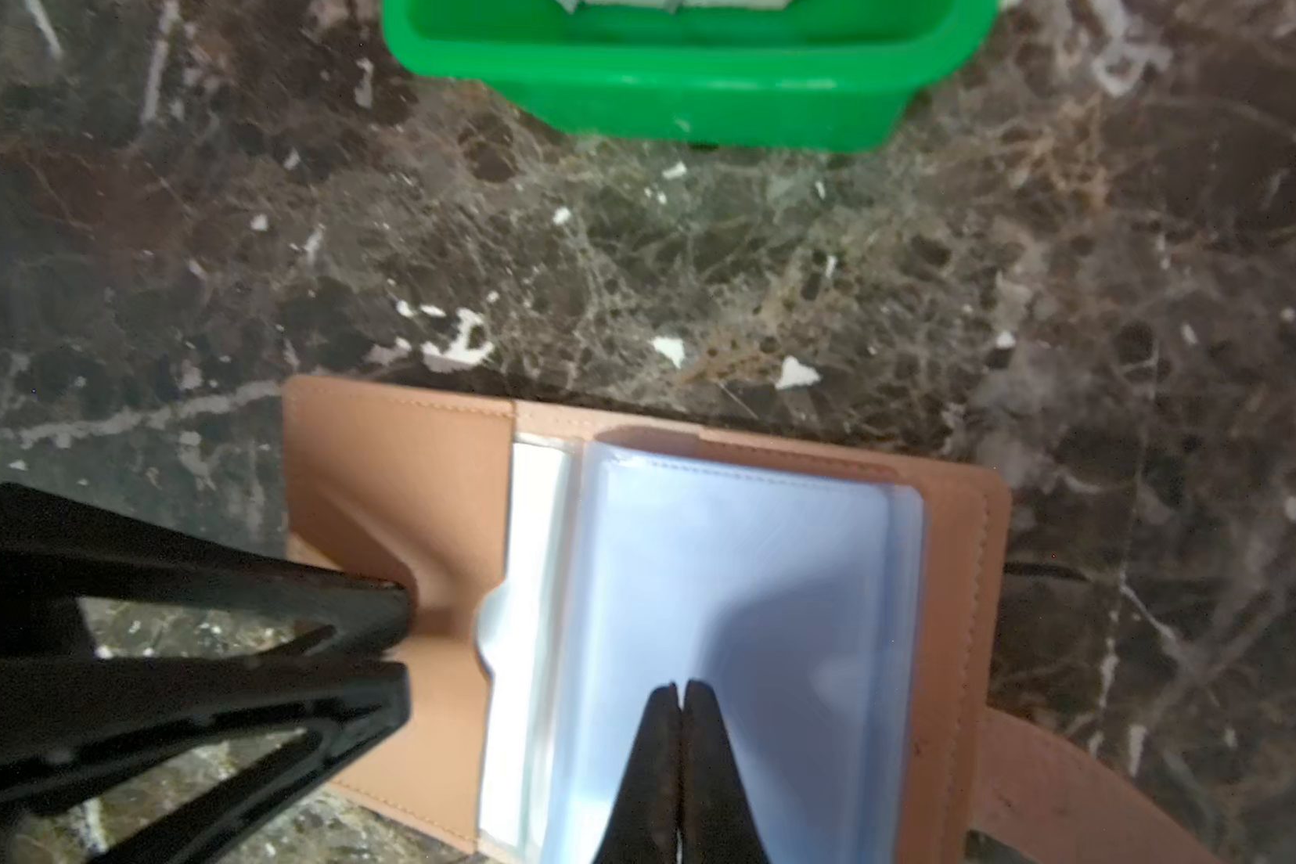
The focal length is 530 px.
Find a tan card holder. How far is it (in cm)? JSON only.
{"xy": [397, 458], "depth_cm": 12.9}
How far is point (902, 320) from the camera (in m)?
0.104
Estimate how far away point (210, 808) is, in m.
0.095
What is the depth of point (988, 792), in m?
0.098
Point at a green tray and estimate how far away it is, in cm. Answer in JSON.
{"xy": [809, 76], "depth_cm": 7.0}
